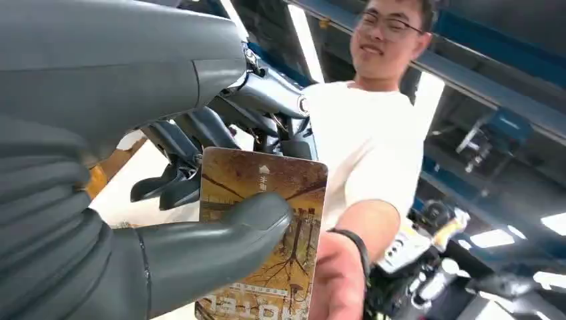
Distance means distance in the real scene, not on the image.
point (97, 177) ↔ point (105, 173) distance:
0.015 m
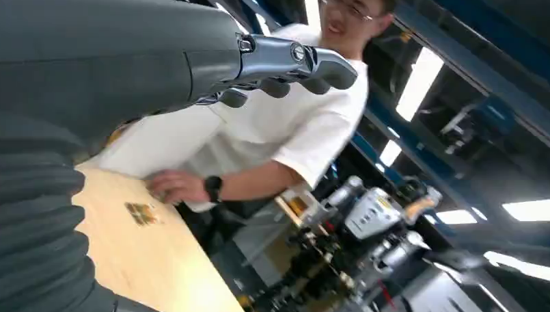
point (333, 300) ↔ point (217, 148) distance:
2.177 m
